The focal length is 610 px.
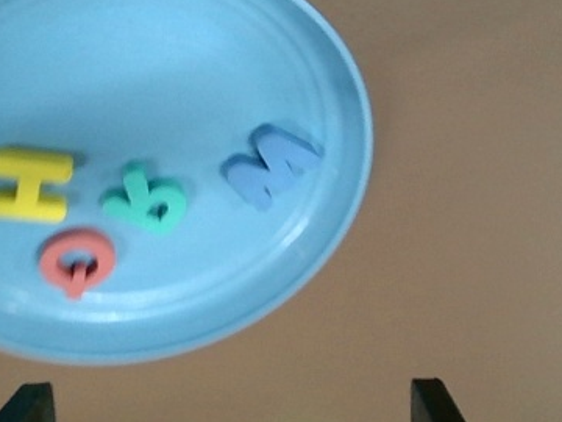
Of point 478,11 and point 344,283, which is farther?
point 344,283

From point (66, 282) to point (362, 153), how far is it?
0.145 metres

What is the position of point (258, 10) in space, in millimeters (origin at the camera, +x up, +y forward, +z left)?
(75, 221, 8)

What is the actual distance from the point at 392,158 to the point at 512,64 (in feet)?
0.239

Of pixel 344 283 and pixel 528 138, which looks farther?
pixel 344 283

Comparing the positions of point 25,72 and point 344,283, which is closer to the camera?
point 25,72

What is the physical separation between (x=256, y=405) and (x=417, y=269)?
137 mm

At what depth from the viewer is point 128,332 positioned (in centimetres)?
29.9

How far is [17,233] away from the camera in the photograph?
0.850 ft

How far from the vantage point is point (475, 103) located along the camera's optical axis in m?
0.296

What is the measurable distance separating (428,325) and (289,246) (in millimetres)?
150

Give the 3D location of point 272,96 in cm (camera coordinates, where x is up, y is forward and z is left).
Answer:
(4.9, 25.3, 0.4)

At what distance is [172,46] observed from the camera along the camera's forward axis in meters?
0.227

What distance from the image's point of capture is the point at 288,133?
26.5cm

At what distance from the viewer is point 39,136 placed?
0.235m

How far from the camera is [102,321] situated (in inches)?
11.58

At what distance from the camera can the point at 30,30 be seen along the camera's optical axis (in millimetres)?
208

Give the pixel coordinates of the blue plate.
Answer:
[288,57]
